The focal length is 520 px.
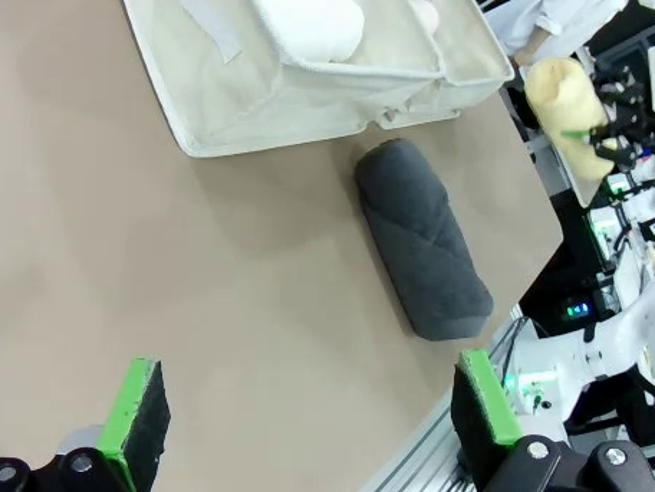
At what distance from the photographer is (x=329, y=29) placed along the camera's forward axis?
1.691ft

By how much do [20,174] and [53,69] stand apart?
9.7 cm

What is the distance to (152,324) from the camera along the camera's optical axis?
1.147ft

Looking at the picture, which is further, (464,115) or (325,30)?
(464,115)

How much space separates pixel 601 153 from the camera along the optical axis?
0.58 metres

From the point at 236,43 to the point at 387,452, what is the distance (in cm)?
38.7

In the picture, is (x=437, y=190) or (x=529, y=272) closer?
(x=437, y=190)

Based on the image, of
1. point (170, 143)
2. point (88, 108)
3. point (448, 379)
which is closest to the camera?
point (88, 108)

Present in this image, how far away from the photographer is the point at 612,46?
3801mm

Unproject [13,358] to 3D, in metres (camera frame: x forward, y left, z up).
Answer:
(0.270, 0.188, -0.070)

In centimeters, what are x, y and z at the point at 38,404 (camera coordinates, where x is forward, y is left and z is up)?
(27.2, 17.3, -9.8)

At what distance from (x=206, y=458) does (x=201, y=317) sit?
105 mm

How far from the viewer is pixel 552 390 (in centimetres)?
97.2

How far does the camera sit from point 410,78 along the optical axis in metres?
0.47

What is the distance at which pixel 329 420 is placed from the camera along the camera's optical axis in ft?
1.43

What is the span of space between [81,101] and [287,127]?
19.7 cm

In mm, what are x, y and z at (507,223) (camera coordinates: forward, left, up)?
(871, -314, 37)

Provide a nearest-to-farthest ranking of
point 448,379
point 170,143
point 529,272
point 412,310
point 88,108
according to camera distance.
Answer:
point 88,108 → point 170,143 → point 412,310 → point 448,379 → point 529,272

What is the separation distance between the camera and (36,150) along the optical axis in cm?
32.0

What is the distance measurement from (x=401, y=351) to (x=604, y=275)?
1.74 meters

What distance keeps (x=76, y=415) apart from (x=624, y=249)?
91.58 inches

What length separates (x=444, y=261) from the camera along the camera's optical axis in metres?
0.52

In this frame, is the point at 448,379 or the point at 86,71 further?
the point at 448,379
